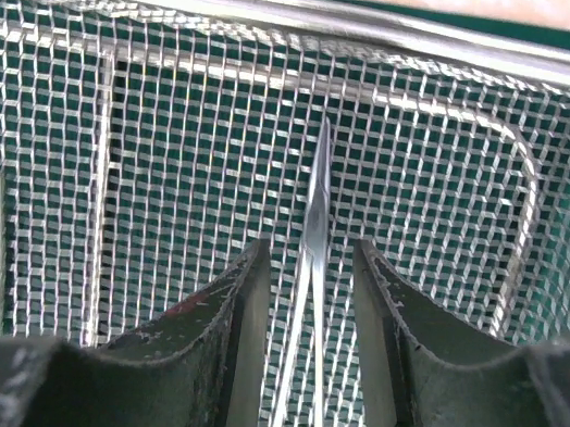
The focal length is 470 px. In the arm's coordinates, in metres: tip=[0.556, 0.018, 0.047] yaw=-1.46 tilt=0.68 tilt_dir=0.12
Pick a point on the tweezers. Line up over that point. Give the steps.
Tweezers: at (312, 245)
Spot straight below the gripper: (313, 229)
Error right in the picture ≈ 0.000 m
Error up in the picture ≈ -0.006 m
Picture right, in the arm's axes = (cos(yaw), sin(yaw)) = (cos(-1.46), sin(-1.46)) = (0.111, -0.994)
Picture up, in the arm's axes = (-sin(yaw), cos(yaw)) = (0.994, 0.111)
Move = error right × picture right + error up × picture up = 0.000 × (0.111, -0.994) + (-0.006) × (0.994, 0.111) = (-0.006, -0.001) m
New position = tip + move = (0.556, 0.018) + (-0.006, -0.001) = (0.550, 0.017) m
Distance to move = √((-0.006)² + (-0.001)²) = 0.006 m
Already lined up (within 0.02 m)? 0.006 < 0.02, so yes
